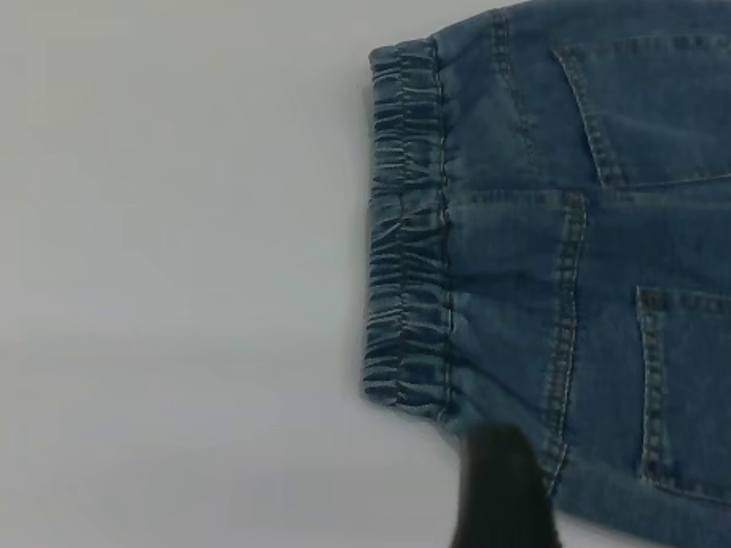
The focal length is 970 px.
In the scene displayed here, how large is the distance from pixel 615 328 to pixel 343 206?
16.4 cm

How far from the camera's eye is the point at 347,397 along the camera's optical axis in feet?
1.581

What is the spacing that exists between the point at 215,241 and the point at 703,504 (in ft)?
0.920

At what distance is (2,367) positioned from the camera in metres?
0.482

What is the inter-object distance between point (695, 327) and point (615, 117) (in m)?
0.154

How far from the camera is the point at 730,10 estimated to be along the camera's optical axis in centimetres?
66.9

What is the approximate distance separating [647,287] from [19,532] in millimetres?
333

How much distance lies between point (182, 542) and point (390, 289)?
16.3 cm

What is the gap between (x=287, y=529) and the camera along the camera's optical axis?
441 millimetres

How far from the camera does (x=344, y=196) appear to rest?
1.842 ft

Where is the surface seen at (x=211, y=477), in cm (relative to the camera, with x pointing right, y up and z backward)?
(-7.2, -9.5, -45.3)

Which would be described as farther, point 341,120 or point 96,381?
point 341,120

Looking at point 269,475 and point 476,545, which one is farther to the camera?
point 269,475

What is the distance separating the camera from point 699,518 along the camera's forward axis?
0.453 metres

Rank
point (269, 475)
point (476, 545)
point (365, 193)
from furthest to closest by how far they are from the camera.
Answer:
point (365, 193) → point (269, 475) → point (476, 545)

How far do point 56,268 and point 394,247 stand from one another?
0.181 metres

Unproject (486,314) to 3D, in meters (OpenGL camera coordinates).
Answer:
(0.062, -0.021, -0.502)

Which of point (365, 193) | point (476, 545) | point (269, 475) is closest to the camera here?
point (476, 545)

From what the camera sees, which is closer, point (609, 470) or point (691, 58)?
point (609, 470)

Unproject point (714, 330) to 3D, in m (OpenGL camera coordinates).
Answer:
(0.180, -0.029, -0.513)

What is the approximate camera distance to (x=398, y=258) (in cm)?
51.8

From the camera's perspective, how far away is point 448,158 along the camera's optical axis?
1.837 ft

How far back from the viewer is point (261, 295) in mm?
516
